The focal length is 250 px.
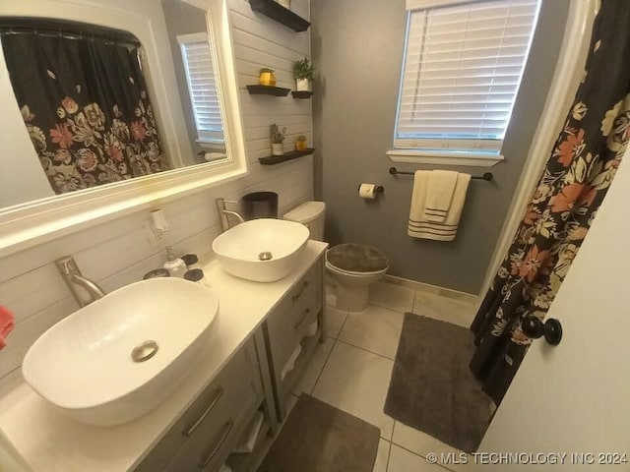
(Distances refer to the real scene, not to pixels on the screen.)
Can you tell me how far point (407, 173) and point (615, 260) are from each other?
144 centimetres

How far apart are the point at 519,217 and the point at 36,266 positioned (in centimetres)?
211

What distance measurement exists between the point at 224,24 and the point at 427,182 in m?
1.45

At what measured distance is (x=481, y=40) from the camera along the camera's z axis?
1.40 metres

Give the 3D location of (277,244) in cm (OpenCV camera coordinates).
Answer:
(-20, 4, 131)

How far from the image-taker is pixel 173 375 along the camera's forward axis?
588 mm

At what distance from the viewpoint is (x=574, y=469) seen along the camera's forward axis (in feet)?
1.67

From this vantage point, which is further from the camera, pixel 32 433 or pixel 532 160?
pixel 532 160

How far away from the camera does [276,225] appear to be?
1365mm

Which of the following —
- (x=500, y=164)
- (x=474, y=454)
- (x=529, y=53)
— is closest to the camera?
(x=474, y=454)

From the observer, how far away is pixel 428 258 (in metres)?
2.03

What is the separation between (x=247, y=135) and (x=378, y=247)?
1.37m

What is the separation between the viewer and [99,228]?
2.74 feet

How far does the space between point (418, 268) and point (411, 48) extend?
155 cm

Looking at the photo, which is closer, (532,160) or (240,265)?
(240,265)

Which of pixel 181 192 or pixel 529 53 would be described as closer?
pixel 181 192

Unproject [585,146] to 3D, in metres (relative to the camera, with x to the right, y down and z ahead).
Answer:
(0.95, -0.32, 0.89)

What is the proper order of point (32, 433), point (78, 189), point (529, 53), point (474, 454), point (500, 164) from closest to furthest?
point (32, 433) < point (78, 189) < point (474, 454) < point (529, 53) < point (500, 164)

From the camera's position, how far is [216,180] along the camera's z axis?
4.05 ft

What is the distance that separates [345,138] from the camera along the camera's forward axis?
75.7 inches

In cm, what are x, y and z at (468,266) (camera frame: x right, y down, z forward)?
(117, 24, 192)

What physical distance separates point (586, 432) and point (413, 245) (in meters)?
1.60

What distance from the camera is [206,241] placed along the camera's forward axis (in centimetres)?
125
